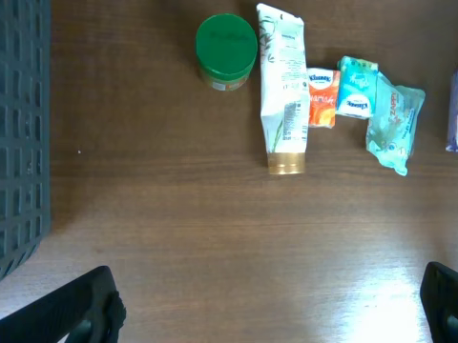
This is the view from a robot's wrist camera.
To aim the arm at the round container at pixel x=226, y=39, jog it 48 mm to the left and 55 mm up.
The TCP must translate sideways to align with the packet at pixel x=391, y=125, by 160 mm to the right.
